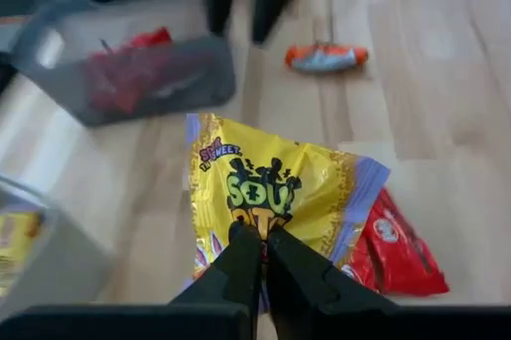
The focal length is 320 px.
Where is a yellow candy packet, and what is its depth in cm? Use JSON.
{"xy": [268, 179], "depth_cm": 11.3}
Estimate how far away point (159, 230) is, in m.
0.26
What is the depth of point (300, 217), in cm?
11.3
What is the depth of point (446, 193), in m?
0.23
